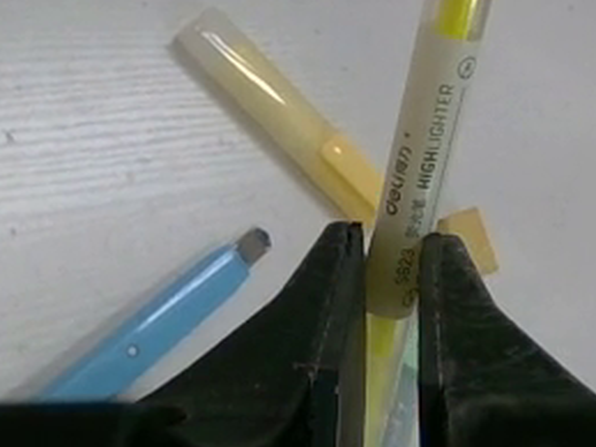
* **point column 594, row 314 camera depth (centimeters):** 46.7
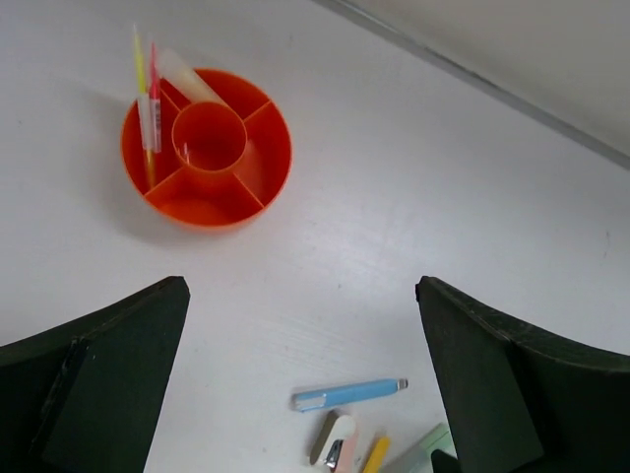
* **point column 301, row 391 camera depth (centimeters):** 43.4
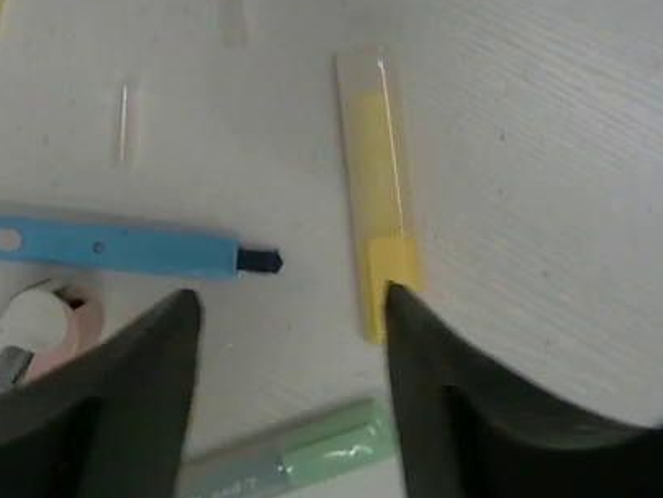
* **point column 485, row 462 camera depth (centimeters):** 6.3
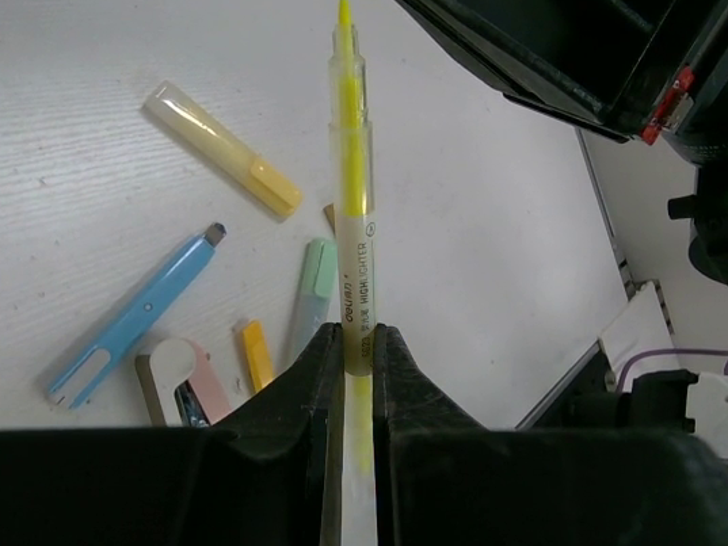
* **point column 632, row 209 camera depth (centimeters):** 76.5
